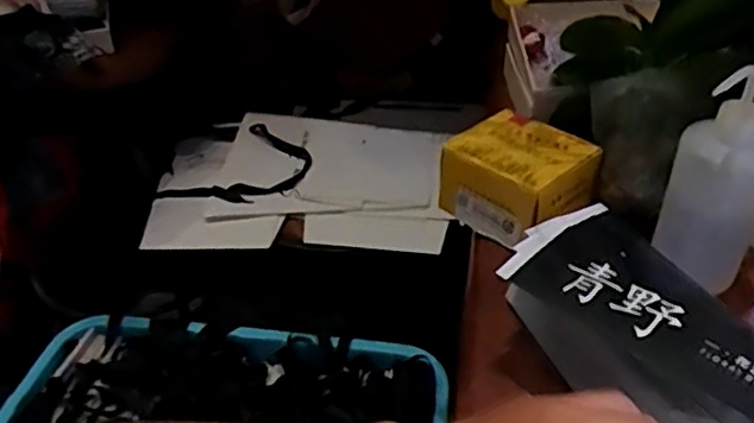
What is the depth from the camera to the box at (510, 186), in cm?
65.7
